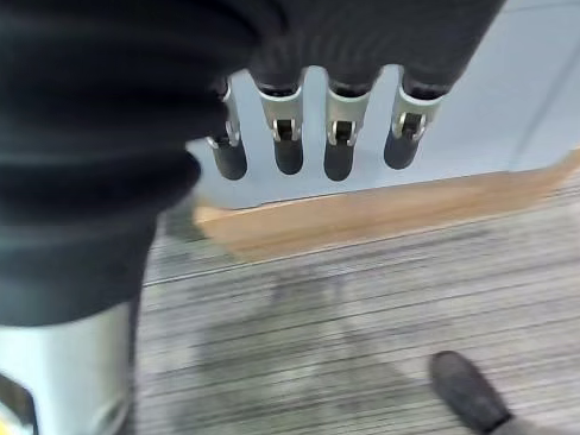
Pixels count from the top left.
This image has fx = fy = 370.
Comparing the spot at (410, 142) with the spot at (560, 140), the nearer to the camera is the spot at (410, 142).
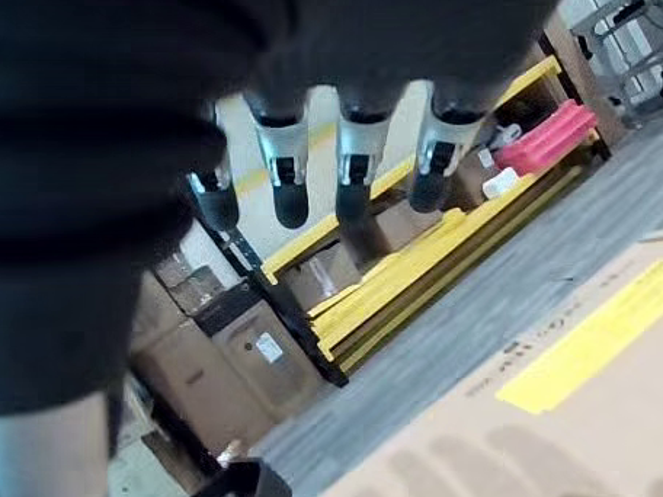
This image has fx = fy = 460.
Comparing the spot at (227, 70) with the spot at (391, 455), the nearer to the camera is the spot at (227, 70).
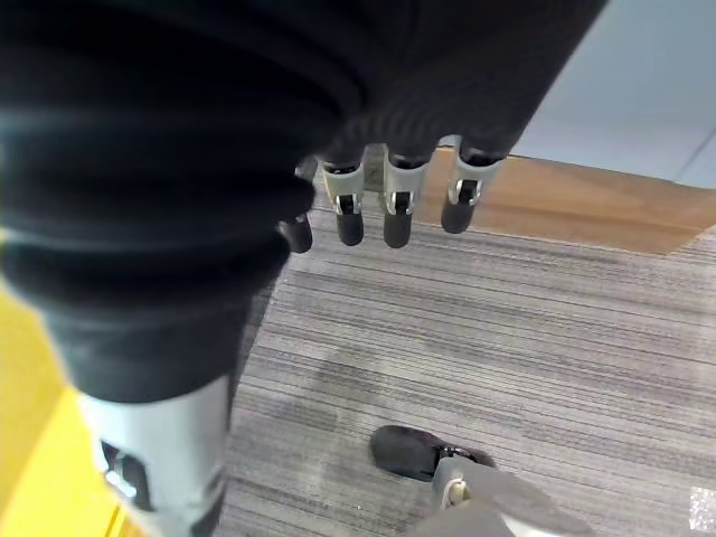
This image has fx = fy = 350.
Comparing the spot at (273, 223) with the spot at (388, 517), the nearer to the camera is the spot at (273, 223).
